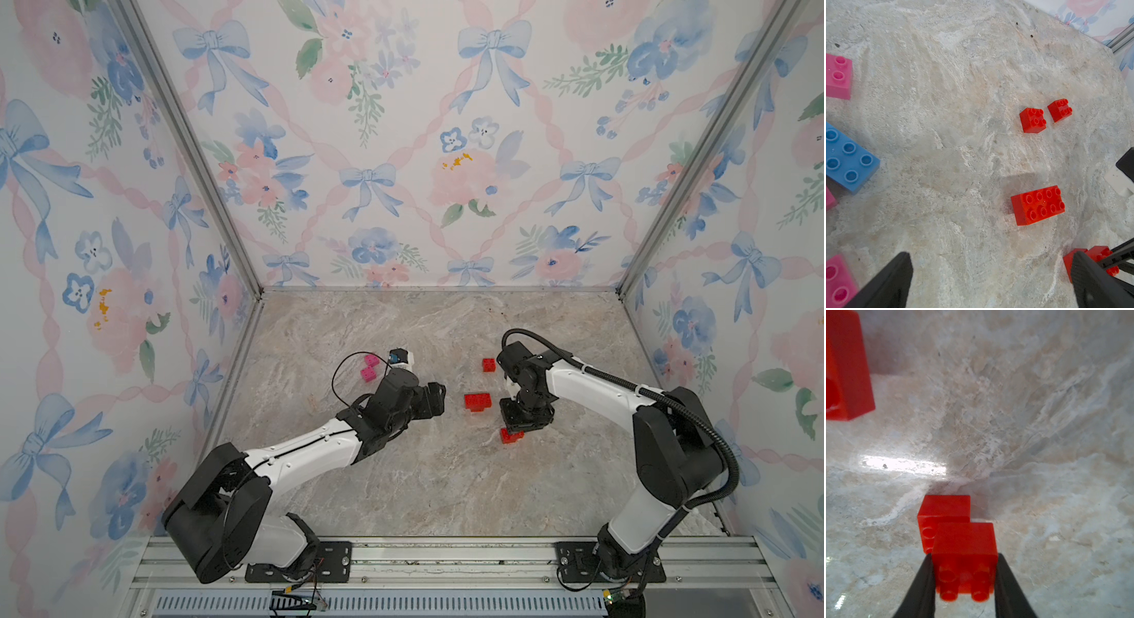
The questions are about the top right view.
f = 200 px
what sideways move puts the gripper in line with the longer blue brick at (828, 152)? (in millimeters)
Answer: That's 132 mm left.
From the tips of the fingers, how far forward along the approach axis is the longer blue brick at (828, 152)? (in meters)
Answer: I'd say 0.078 m.
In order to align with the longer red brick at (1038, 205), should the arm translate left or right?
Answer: My answer: right.
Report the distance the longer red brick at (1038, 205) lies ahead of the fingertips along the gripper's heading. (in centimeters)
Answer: 11.1 cm from the fingertips.
